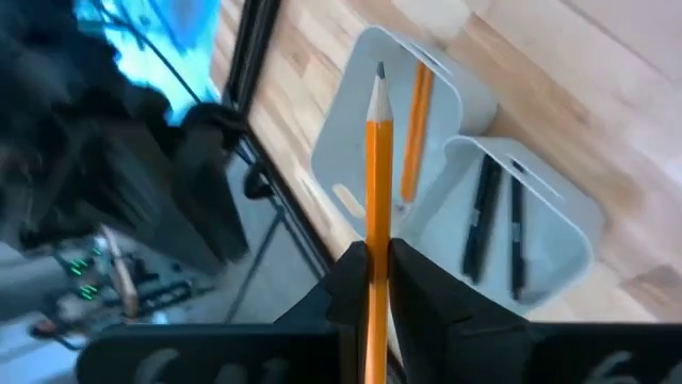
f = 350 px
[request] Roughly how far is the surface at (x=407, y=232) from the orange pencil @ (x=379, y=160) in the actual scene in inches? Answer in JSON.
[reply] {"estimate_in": 13.0}
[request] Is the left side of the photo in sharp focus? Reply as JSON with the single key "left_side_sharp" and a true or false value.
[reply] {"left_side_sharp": false}
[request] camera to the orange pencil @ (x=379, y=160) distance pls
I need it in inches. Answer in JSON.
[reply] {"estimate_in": 3.7}
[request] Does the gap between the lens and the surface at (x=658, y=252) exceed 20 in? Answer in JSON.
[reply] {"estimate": false}
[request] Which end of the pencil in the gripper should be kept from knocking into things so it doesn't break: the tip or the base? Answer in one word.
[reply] Tip
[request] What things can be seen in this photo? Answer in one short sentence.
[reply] There is an orange pencil in a black gripper, pale grey containers holding an orange stick and dark pen-like items, a wooden surface, and blurry dark equipment.
